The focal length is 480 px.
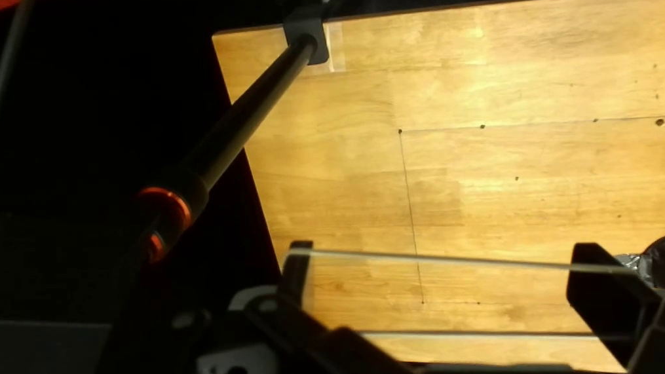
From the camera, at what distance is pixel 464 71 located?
56.9cm

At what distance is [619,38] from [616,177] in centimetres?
17.5

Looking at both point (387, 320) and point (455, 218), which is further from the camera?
point (387, 320)

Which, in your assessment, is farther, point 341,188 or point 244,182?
point 244,182

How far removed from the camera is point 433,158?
2.100 ft

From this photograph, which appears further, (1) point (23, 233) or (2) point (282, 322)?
(1) point (23, 233)

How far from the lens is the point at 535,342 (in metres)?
0.752

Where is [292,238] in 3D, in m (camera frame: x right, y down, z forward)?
(-0.064, 0.083, 0.772)

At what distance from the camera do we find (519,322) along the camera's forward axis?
0.739 metres

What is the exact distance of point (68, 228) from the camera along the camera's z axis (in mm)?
175

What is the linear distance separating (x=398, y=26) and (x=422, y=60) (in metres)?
0.049

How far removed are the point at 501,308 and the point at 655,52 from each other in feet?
1.347

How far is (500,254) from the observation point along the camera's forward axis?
68.8cm

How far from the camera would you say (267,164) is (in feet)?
2.317

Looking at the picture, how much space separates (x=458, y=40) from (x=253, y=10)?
48.8 centimetres

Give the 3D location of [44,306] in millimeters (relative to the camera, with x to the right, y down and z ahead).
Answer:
(-86, 36, 148)

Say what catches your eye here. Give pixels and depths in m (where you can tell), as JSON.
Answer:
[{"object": "pale rubber band", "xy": [455, 260]}, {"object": "dark pole", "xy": [258, 111], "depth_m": 0.425}]

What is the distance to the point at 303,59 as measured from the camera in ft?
1.781
